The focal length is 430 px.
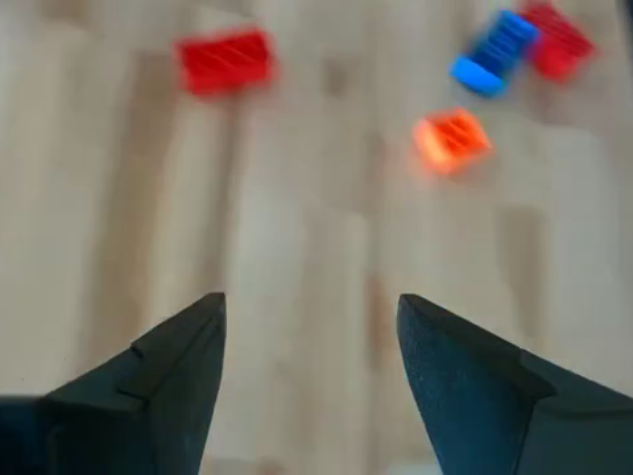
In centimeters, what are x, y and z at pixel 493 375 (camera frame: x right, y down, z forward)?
(2.8, 2.2, 7.0)

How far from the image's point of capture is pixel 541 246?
31.0 cm

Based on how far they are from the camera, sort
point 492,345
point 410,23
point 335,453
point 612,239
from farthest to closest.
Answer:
point 410,23 > point 612,239 > point 335,453 > point 492,345

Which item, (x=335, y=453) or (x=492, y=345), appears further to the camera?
(x=335, y=453)

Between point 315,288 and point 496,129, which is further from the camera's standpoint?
point 496,129

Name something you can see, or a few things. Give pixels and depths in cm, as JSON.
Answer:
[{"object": "orange brick", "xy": [451, 139], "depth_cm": 29.8}, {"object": "red brick", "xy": [227, 60], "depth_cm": 29.4}, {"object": "blue brick", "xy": [493, 56], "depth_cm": 32.8}]

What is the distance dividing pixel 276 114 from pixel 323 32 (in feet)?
0.28

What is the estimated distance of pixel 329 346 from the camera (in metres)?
0.27

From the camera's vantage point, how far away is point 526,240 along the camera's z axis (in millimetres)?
309

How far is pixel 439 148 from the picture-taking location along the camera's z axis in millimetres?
298

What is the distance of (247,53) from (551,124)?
0.24 meters

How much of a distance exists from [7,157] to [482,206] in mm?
329

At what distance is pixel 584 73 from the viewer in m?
0.36

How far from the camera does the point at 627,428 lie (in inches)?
1.90

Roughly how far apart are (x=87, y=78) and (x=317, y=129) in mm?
172

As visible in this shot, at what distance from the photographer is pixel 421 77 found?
1.116ft

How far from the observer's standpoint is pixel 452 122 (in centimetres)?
30.2

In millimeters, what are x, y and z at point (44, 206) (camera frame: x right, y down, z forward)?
(-179, -20, 264)
